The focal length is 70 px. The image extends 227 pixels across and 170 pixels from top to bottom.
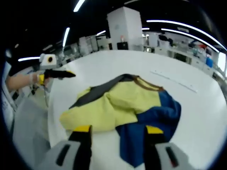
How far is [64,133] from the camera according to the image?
15.6 centimetres

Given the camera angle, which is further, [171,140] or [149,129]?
[171,140]

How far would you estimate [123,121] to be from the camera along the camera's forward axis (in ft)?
0.558

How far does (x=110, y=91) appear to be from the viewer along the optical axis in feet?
0.913

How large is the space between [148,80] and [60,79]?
39.5 cm

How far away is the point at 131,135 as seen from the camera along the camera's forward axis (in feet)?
0.453

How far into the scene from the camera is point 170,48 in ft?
5.150

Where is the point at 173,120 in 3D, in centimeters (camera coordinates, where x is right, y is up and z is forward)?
(14.4, -7.3, 13.6)

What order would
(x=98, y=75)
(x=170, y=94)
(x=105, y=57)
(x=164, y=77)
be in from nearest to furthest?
(x=170, y=94) < (x=164, y=77) < (x=98, y=75) < (x=105, y=57)

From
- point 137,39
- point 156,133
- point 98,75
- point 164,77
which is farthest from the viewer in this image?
point 137,39

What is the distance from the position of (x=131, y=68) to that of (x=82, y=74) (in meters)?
0.349

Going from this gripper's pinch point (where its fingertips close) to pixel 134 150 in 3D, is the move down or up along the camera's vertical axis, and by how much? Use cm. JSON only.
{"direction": "down", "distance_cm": 6.0}

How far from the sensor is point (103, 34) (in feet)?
14.342

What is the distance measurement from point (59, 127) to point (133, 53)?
98.7 centimetres

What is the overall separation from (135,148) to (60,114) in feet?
0.910

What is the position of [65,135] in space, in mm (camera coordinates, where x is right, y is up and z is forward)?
(-154, -132, 152)

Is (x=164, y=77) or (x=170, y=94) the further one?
(x=164, y=77)

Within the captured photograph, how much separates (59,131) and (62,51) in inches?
239.27

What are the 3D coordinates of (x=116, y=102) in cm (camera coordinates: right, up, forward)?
(0.0, -2.8, 18.3)

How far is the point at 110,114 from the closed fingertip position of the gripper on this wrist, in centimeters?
4.5

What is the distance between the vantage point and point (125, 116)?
17.8 centimetres

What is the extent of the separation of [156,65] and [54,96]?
0.719 metres

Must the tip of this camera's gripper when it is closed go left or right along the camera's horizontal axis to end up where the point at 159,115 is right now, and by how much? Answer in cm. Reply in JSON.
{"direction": "right", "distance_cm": 9.3}

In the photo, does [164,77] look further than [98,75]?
No

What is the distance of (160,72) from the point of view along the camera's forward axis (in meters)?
0.372

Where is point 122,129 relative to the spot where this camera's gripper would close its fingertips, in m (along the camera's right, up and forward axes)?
(0.003, -0.033, 0.030)

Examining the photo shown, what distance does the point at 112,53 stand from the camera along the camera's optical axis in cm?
101.9
